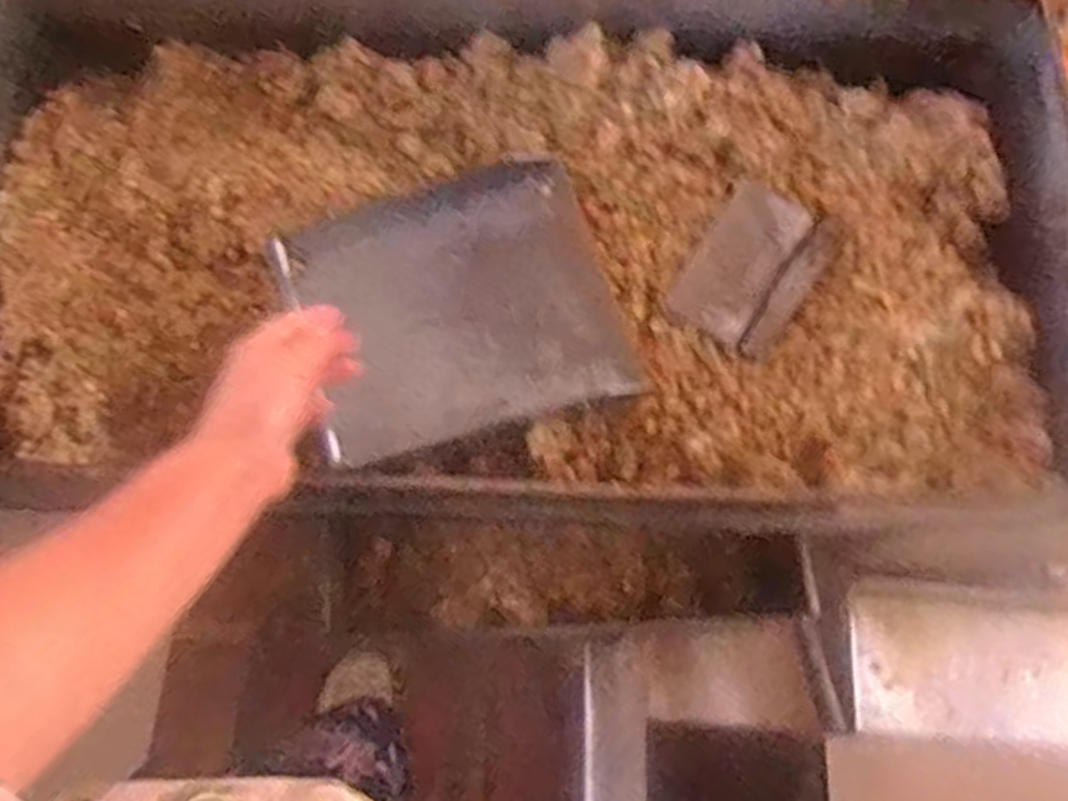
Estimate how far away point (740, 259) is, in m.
0.795
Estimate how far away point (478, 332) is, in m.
0.759
